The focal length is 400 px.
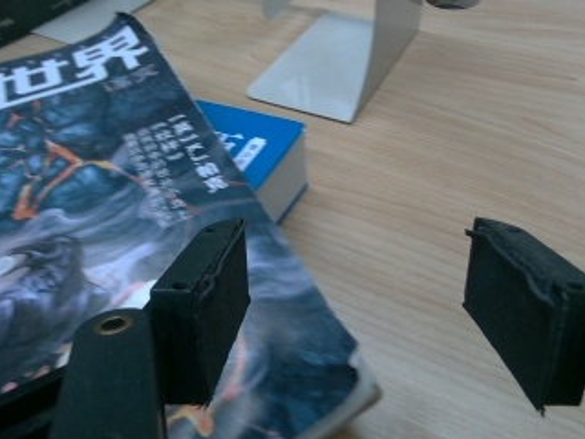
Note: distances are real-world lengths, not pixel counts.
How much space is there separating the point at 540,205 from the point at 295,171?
127mm

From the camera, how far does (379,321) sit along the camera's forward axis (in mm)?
169

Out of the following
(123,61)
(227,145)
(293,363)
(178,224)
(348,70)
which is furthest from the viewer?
(348,70)

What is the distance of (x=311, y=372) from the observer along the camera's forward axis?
0.359ft

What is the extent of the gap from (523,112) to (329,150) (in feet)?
0.417

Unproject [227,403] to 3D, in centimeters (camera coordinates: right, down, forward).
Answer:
(-1.7, 4.9, 10.7)

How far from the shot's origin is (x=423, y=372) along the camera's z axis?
0.505 ft

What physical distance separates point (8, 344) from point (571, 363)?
0.142m

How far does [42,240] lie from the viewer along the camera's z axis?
0.147 m

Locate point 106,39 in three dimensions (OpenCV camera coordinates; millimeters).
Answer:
(-110, -107, 244)

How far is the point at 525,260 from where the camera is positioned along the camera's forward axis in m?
0.067

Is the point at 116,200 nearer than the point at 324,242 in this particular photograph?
Yes

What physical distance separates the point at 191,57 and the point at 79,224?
0.718 feet

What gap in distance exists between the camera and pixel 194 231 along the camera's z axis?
14.4 cm

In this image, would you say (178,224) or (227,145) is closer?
(178,224)

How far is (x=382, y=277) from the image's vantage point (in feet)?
0.598

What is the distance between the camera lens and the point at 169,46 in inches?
13.39

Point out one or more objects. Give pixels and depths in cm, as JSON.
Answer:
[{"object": "magazine", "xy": [46, 183], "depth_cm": 16.7}]
